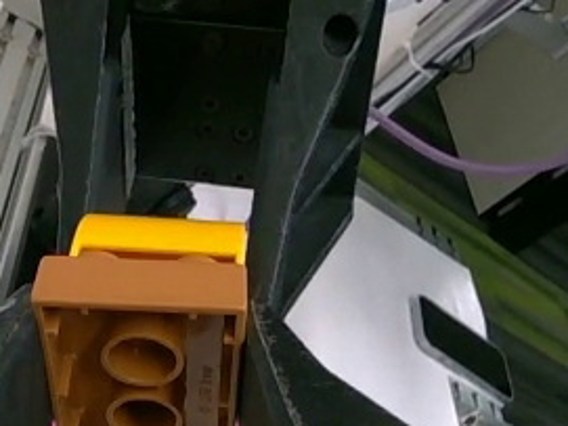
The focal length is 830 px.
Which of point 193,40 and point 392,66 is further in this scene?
point 392,66

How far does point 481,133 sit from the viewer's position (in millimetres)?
4162

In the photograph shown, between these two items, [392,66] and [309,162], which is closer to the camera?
[309,162]

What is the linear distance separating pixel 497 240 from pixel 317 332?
336.8 centimetres

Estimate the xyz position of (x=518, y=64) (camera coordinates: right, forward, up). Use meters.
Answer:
(1.115, 4.129, 0.715)

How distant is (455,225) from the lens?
371.1 centimetres

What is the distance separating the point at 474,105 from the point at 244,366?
14.013 feet

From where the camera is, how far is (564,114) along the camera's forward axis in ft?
12.591

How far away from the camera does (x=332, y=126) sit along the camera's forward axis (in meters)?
0.212

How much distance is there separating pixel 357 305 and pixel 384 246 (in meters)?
0.139

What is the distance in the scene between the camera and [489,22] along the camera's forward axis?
30.12 inches

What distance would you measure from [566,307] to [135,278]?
4.182 m

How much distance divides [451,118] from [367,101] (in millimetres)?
4225

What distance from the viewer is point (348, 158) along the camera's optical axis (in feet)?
0.729

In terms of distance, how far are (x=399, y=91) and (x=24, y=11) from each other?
38.0 centimetres

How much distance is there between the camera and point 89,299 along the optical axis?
0.390ft

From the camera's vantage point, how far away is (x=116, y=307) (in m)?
0.119

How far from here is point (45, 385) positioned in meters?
0.128

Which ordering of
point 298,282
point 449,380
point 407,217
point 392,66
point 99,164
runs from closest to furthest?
point 99,164 < point 298,282 < point 392,66 < point 449,380 < point 407,217

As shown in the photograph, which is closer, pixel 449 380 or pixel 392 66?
pixel 392 66

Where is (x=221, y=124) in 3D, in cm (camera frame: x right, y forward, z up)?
(-1.7, 22.3, 2.4)

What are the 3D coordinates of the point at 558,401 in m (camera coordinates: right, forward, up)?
(1.069, 3.378, -0.743)

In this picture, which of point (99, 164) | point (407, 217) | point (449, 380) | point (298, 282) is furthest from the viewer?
point (407, 217)
